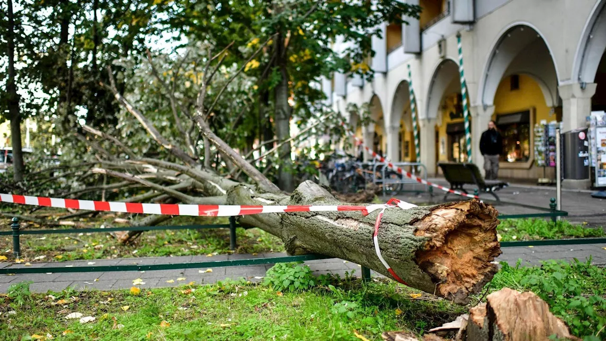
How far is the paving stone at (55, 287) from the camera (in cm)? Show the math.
Endpoints: (30, 287), (74, 286)
Actual span: about 41.0 cm
Apparent span = sqrt((74 - 30)^2 + (287 - 286)^2) = 44 px
Focal length: about 460 px
Distance from the camera = focal length * actual span / apparent span = 460 * 41.0 / 44 = 428.6 cm
